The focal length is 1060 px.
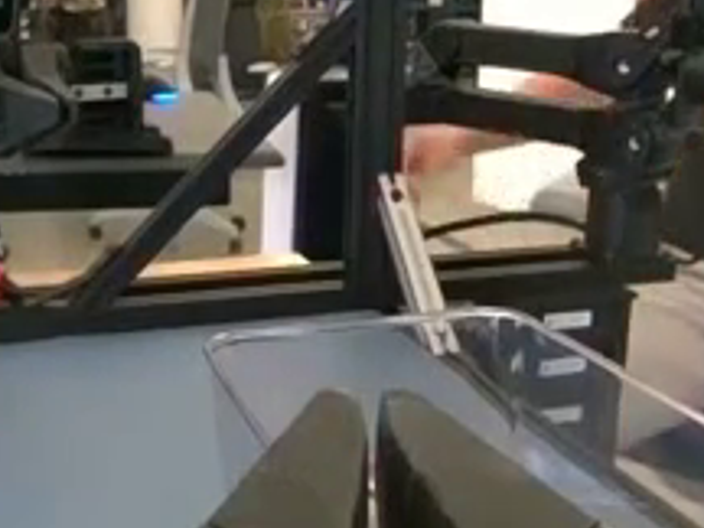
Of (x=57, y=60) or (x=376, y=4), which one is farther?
(x=376, y=4)

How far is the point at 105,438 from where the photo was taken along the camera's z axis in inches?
22.80

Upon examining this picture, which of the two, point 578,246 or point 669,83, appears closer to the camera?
point 669,83

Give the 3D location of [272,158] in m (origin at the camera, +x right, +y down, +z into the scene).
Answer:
(-0.066, -0.086, 0.855)

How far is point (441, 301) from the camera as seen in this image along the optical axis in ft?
2.580

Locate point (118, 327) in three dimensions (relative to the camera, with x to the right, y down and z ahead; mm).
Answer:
(-170, 46, 758)

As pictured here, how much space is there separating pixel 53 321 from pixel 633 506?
41.7 centimetres

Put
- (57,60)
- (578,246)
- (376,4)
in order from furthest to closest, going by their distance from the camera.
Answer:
(578,246), (376,4), (57,60)

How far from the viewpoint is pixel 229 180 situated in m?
0.783

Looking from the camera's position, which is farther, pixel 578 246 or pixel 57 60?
pixel 578 246

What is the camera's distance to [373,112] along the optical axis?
80.0 centimetres

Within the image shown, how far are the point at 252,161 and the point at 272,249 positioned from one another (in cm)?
8.7

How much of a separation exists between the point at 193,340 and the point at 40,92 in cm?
25.4

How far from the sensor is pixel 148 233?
772mm

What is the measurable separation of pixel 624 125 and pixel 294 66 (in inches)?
11.40

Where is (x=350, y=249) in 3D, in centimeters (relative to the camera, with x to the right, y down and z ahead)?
(-0.3, -1.1, 82.7)

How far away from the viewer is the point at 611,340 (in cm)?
91.8

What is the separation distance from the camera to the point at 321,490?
0.080 m

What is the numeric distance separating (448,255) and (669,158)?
0.198 m

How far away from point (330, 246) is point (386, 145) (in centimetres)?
11.1

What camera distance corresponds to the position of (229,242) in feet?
2.934

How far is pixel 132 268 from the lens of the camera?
0.771 meters

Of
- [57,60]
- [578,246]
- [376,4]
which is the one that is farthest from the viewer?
[578,246]
